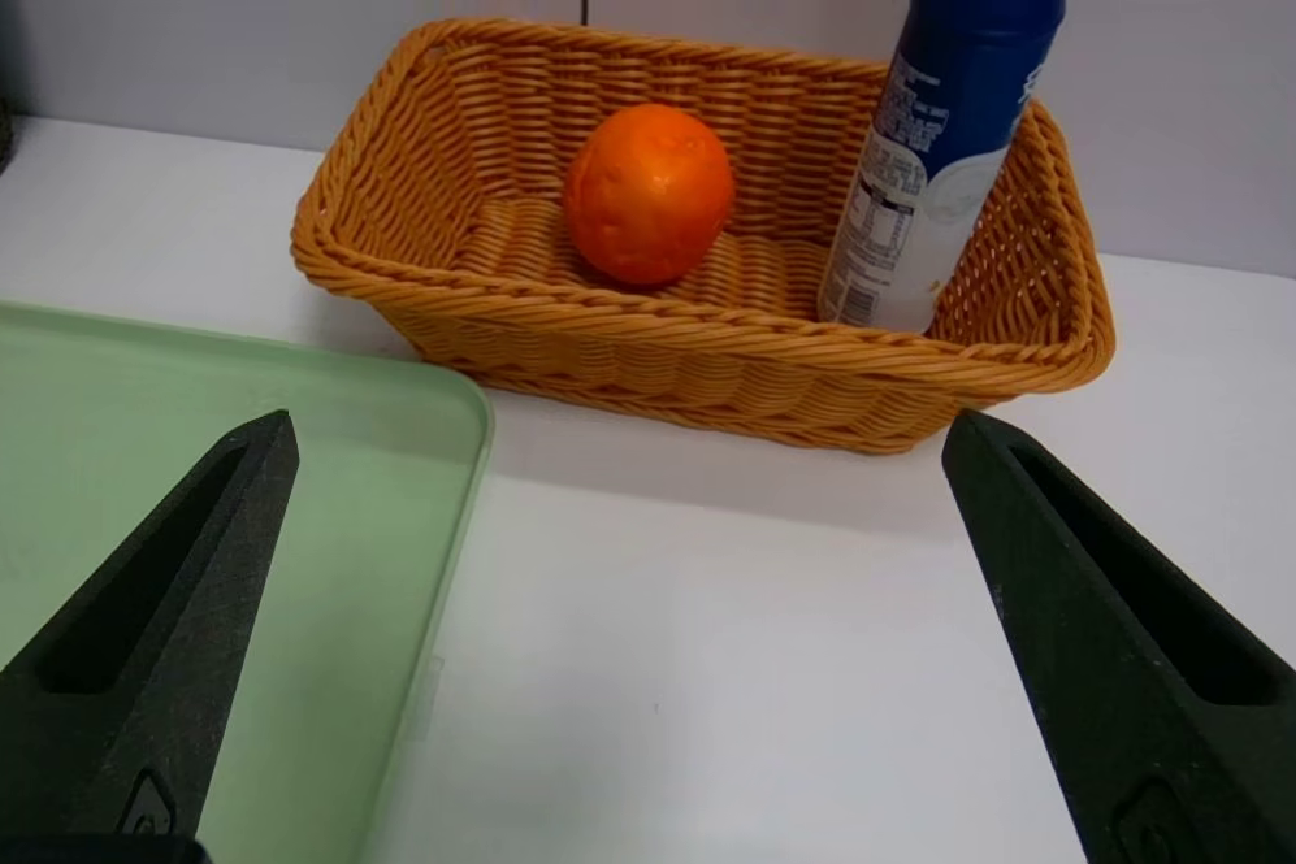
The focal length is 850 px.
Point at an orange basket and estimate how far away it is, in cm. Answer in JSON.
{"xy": [430, 231], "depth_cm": 39.9}
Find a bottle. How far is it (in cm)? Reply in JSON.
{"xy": [974, 43], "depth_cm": 26.2}
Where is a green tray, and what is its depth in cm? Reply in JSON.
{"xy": [66, 407], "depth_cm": 36.5}
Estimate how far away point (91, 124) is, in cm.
50.4
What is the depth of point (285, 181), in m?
0.472
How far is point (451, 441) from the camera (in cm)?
35.7
